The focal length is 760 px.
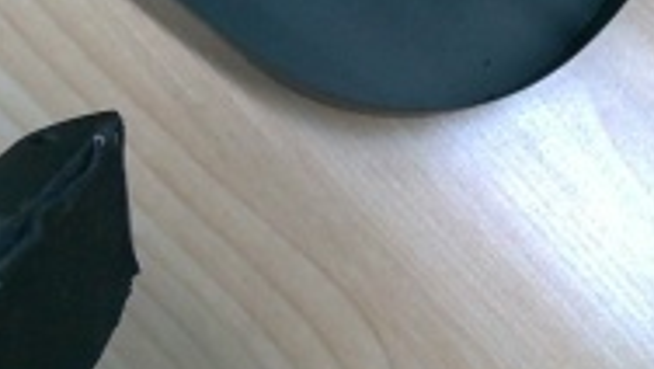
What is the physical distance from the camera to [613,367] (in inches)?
9.24

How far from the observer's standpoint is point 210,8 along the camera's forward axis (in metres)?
0.234

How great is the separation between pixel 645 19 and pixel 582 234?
7.3cm

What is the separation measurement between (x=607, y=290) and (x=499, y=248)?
0.036 m

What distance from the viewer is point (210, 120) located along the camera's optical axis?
235mm

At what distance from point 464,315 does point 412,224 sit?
0.032m

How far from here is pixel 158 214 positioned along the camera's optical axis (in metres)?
0.234

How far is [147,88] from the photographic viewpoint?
235 millimetres

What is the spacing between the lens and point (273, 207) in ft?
0.769

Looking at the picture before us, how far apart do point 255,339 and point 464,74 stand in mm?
103

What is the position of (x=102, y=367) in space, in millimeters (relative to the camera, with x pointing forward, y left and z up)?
(235, 66, -54)

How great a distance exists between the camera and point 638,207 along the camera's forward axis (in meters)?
0.235

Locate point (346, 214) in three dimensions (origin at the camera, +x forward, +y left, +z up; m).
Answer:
(0.234, -0.006, -0.009)

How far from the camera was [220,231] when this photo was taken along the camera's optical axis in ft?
0.769

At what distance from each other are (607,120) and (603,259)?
44 mm

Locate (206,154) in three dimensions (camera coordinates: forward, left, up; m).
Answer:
(0.235, 0.037, 0.009)

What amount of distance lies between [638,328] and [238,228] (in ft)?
0.419

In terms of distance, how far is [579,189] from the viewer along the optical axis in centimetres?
23.5
